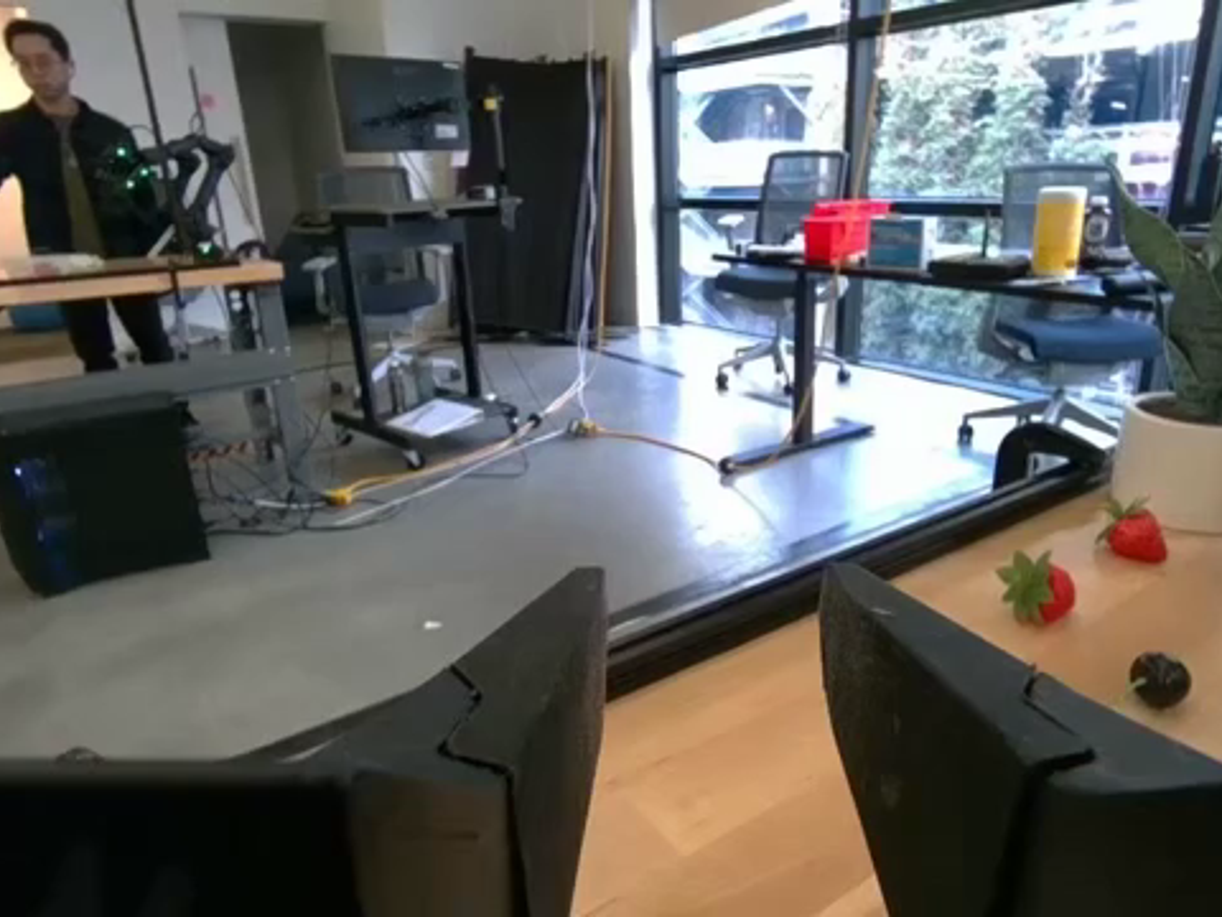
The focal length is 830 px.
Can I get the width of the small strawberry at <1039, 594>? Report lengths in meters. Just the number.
0.040
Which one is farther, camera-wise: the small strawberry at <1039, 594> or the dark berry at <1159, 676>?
small strawberry
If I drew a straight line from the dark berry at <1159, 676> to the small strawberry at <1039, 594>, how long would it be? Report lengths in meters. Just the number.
0.075
